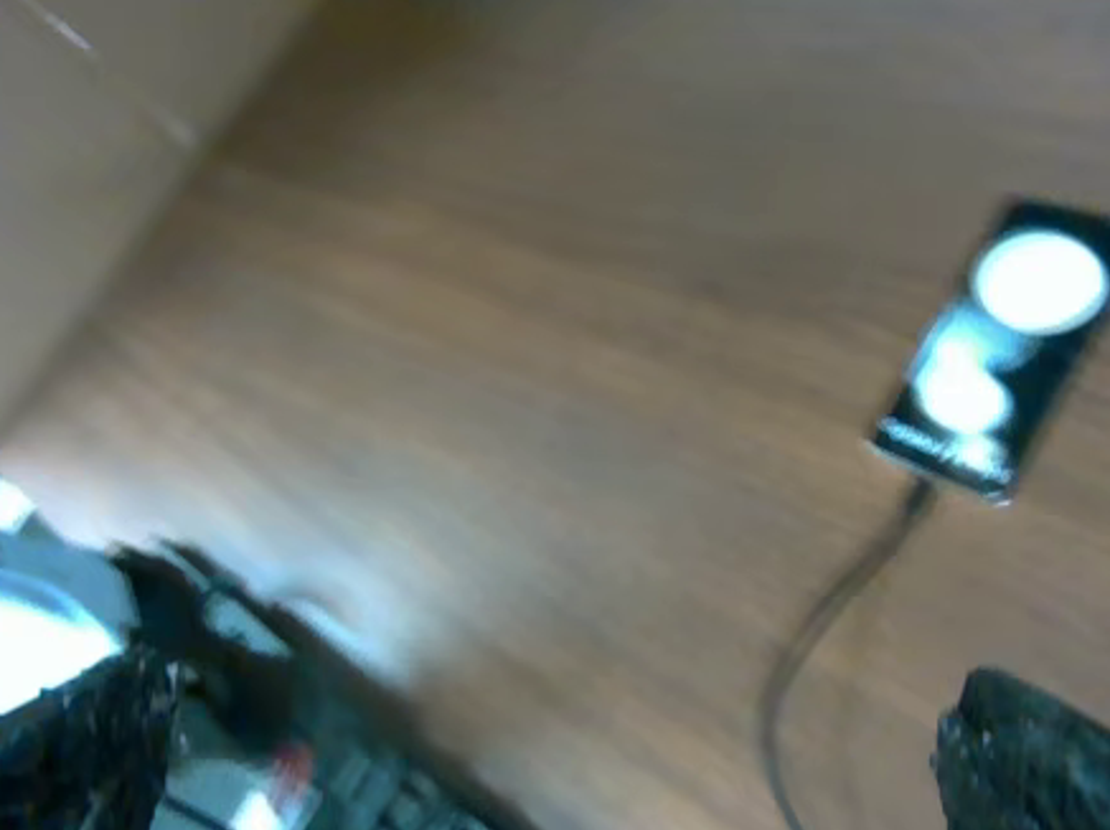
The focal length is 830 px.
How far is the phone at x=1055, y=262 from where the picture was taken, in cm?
42.6 cm

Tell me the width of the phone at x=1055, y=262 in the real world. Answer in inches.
2.7 in

